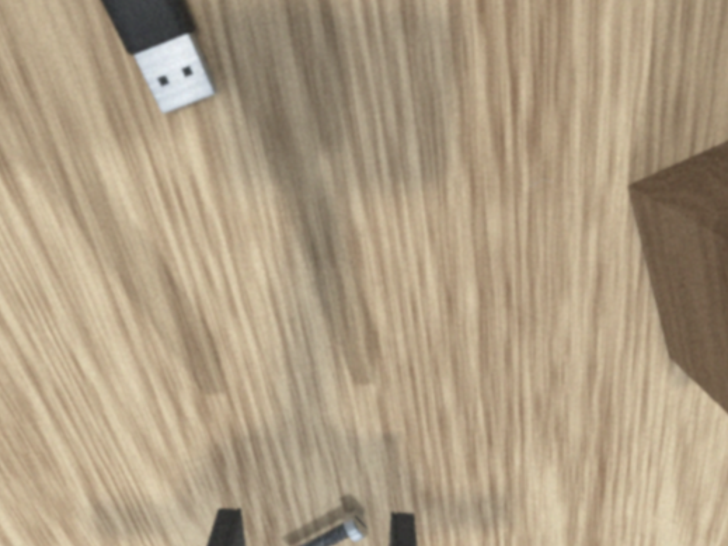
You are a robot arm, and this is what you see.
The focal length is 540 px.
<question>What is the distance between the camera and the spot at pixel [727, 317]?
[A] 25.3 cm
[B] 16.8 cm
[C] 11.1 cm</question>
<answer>C</answer>
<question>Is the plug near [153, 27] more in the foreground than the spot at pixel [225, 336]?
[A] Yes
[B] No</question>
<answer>A</answer>
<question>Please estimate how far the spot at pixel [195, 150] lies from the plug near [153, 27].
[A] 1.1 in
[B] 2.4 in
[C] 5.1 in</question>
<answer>A</answer>
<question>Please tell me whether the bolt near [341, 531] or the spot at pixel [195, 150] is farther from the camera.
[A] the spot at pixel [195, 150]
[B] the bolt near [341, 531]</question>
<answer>B</answer>
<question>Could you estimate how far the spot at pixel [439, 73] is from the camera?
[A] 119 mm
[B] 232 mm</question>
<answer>A</answer>
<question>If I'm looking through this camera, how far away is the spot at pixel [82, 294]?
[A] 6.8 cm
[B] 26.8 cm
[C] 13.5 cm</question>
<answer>C</answer>
